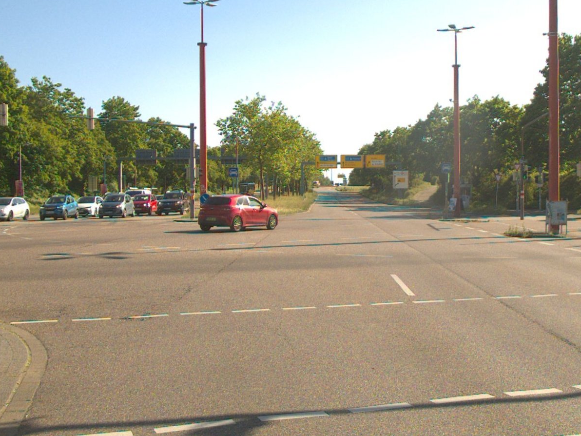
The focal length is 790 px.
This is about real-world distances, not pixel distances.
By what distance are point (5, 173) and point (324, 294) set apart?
66543 mm

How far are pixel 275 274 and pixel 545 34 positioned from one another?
21060 mm

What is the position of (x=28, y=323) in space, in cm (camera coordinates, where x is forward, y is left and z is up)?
(981, 320, -122)

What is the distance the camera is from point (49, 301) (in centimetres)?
1165

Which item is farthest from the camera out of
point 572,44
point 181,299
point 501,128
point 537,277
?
point 501,128

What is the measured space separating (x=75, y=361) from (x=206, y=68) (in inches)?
1640

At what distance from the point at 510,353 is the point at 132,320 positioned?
468cm

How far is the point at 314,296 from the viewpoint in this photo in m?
12.2

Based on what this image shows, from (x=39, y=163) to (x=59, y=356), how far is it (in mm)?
70505

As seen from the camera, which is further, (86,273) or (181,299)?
(86,273)

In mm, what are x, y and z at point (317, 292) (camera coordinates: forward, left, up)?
(12606, -439, -1132)

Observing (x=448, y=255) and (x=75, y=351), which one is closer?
(x=75, y=351)

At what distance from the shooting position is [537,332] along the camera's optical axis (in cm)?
908

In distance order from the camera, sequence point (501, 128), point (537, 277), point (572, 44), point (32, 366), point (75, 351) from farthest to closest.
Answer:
point (501, 128) → point (572, 44) → point (537, 277) → point (75, 351) → point (32, 366)

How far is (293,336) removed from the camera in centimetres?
893

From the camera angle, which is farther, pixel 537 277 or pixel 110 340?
pixel 537 277

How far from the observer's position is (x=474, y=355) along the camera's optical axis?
25.6 ft

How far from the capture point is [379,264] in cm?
1744

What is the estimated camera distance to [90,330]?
30.1 ft

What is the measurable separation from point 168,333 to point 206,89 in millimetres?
40106

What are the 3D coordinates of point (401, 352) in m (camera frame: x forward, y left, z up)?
(7.92, -1.12, -1.29)

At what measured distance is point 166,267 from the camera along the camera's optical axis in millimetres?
16544

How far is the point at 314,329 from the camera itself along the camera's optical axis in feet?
30.5
